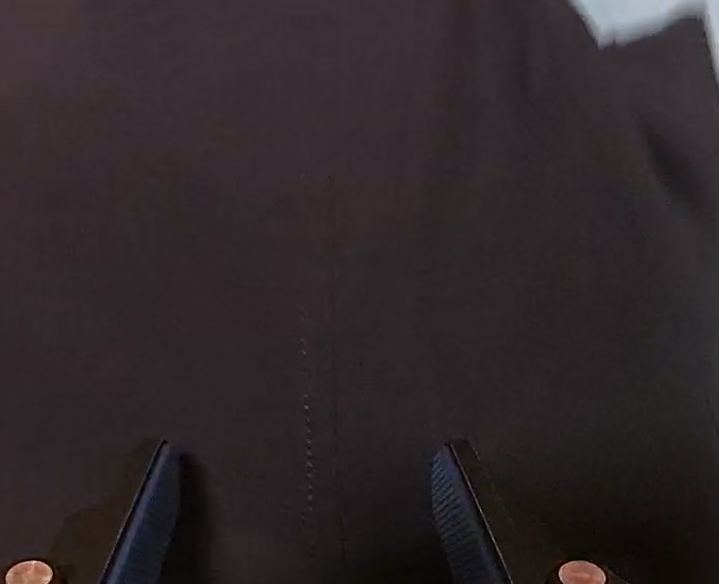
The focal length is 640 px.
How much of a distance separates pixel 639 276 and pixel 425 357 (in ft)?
0.21

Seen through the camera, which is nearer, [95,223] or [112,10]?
[95,223]

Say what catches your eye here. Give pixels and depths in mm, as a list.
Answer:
- dark navy garment [149, 226]: 180 mm

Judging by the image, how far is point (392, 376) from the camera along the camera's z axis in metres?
0.15

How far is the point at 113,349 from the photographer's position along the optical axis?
16.0cm

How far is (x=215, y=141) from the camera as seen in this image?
0.20m

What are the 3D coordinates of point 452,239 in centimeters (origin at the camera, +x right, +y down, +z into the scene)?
(2.6, -1.4, 17.4)

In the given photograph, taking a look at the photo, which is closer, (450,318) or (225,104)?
(450,318)

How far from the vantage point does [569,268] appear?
167 mm

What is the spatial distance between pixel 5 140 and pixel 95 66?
44 mm

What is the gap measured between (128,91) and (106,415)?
0.12 meters

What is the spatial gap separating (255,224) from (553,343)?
0.291ft

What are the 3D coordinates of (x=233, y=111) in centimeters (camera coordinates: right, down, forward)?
(-4.1, -6.0, 20.3)

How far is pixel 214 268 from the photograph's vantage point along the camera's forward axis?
0.17 m

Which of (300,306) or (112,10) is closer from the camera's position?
(300,306)

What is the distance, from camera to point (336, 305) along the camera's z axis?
0.17 m

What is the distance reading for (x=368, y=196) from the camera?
0.18 m

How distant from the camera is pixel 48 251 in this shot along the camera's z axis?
176 millimetres
